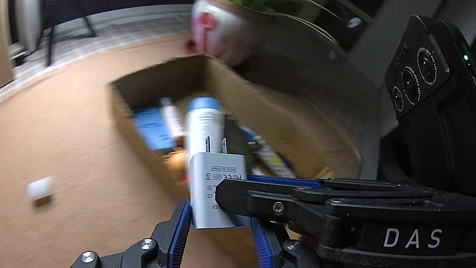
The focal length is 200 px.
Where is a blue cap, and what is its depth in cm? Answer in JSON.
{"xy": [202, 102], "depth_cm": 27.0}
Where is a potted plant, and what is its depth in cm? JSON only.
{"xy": [232, 13], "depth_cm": 27.4}
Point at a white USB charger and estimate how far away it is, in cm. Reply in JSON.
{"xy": [209, 167], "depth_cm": 12.5}
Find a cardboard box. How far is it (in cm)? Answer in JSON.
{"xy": [187, 78], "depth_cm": 30.4}
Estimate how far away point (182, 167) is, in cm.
22.2
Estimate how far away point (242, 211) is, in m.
0.102
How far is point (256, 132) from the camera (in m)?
0.305
